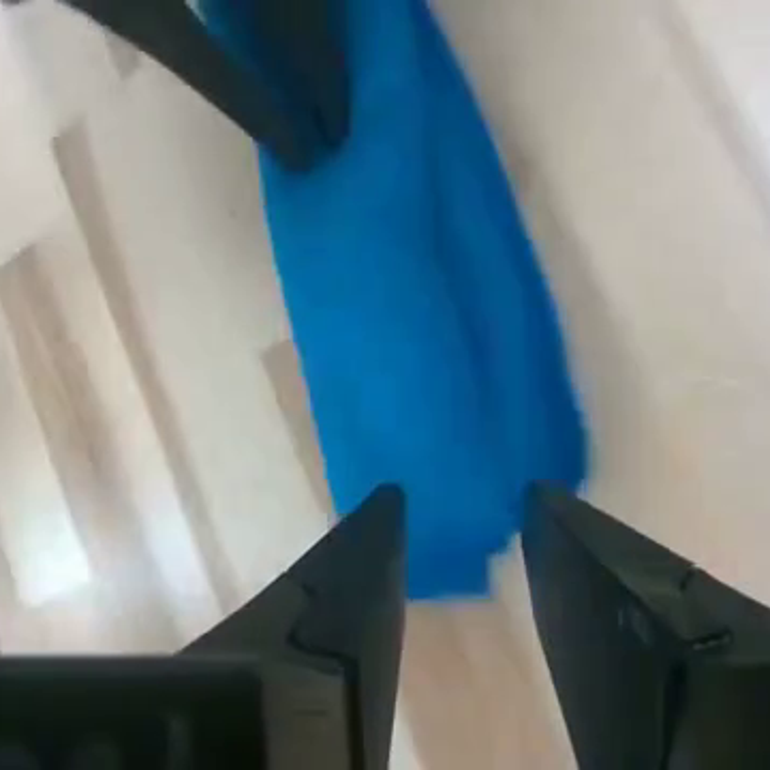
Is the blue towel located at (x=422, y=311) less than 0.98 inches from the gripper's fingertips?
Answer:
no
